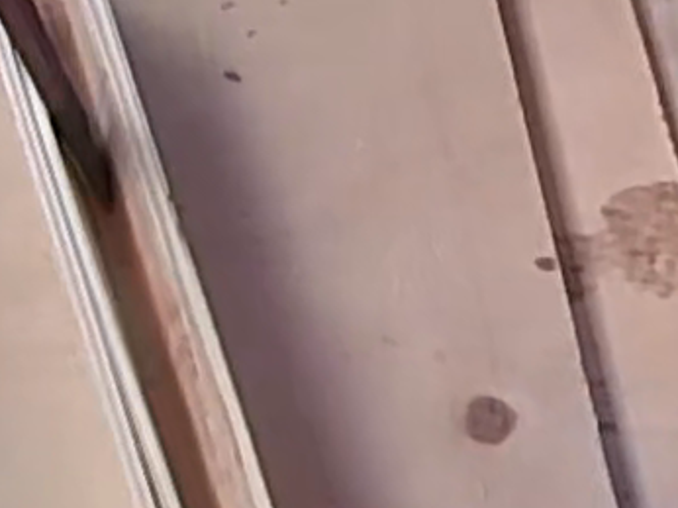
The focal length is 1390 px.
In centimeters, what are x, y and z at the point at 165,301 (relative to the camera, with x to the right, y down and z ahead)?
(-5.2, 1.4, 41.0)

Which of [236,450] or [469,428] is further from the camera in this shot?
[469,428]

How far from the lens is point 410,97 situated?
0.50 meters

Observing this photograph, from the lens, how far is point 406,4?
1.679ft

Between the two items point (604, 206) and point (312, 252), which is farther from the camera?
point (604, 206)

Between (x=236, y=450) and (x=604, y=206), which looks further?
(x=604, y=206)

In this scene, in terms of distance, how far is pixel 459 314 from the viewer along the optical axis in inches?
18.78

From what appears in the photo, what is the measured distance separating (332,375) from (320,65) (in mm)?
113

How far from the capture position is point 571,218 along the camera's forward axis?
0.52 metres

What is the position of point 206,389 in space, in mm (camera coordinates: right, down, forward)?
(-38, 39, 395)

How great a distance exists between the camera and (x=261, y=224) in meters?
0.47

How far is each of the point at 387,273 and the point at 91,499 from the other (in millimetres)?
125

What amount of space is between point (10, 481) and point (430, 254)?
16.0 centimetres

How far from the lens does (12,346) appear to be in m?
0.45

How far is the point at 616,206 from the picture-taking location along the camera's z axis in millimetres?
524

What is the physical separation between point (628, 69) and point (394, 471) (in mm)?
191

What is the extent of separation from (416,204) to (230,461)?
0.446 ft

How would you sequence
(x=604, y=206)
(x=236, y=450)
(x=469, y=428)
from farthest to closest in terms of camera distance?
(x=604, y=206), (x=469, y=428), (x=236, y=450)

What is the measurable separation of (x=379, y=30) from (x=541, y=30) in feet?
0.25

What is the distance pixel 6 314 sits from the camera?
0.45 meters

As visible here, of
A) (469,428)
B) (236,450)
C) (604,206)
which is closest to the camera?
(236,450)

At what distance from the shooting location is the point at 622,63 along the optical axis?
0.55 m

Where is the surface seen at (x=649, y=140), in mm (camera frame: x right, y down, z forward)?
(116, -43, 537)
